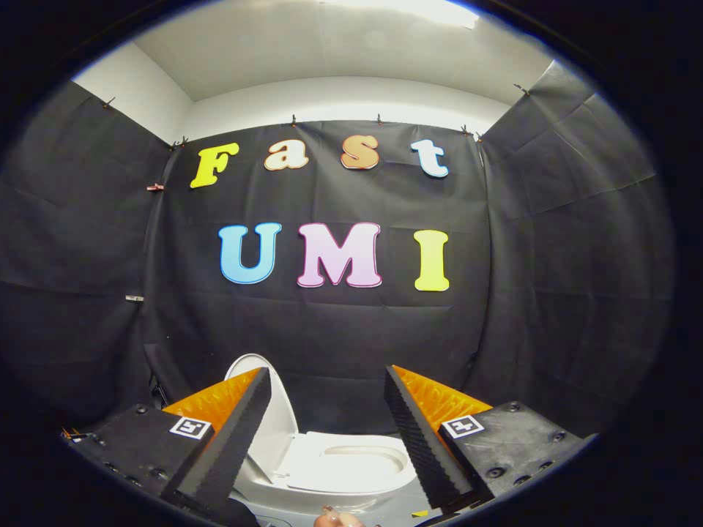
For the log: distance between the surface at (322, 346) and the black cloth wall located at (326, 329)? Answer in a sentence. It's about 9.0 cm.
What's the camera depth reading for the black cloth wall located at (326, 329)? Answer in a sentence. It's roughly 95.2 cm from the lens.
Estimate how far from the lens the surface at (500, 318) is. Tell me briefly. Depth: 91.9 cm.
